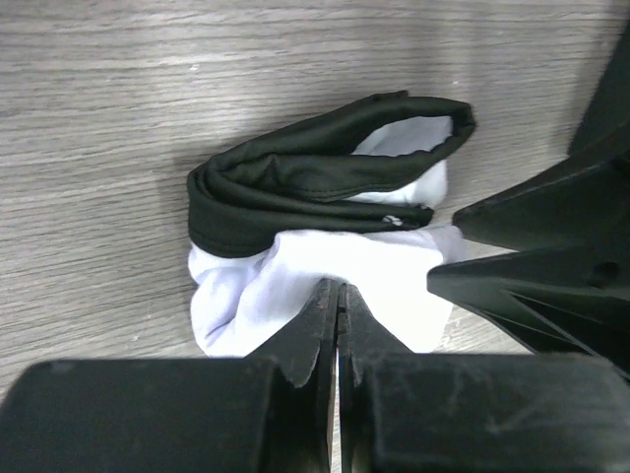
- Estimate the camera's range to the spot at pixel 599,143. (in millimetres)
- Somewhere near 140 millimetres.
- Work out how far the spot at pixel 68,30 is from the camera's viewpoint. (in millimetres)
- It's about 126 millimetres away.
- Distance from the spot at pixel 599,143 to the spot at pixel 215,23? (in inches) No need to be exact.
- It comes to 5 inches.
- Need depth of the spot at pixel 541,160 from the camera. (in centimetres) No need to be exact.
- About 23 centimetres.
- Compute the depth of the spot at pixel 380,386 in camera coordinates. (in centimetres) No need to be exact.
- About 3 centimetres.
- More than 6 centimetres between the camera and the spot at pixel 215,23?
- Yes.
